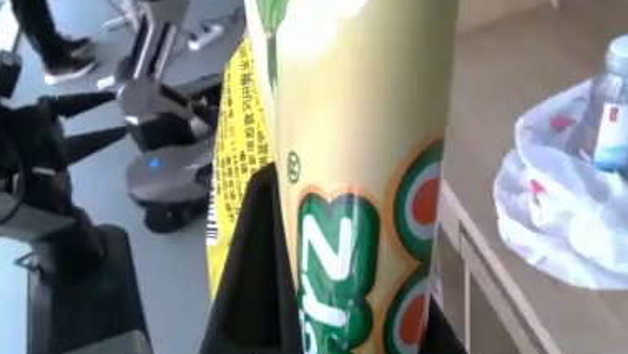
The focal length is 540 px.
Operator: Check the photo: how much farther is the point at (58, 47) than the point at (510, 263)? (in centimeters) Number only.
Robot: 202.7
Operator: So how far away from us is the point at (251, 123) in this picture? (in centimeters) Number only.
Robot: 12.2
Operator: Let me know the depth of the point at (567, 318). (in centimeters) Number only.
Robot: 54.7
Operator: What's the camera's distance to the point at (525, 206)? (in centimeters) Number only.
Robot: 59.9
